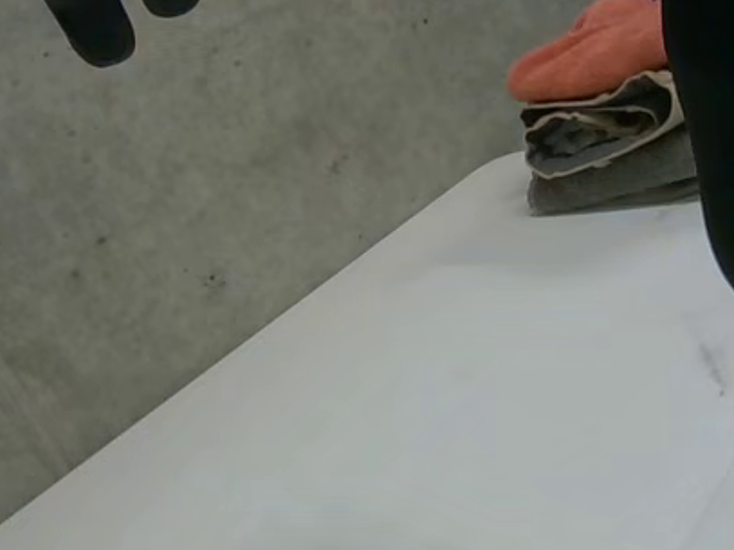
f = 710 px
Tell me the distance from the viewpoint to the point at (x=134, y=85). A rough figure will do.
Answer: I'd estimate 70 centimetres.
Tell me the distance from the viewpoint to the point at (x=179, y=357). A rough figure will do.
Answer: I'd estimate 73 centimetres.
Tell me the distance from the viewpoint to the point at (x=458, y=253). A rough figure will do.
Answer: I'd estimate 69 centimetres.
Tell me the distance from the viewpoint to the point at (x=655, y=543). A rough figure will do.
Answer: I'd estimate 28 centimetres.
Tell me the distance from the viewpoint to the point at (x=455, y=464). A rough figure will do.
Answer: I'd estimate 39 centimetres.
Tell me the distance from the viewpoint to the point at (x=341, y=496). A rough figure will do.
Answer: I'd estimate 41 centimetres.
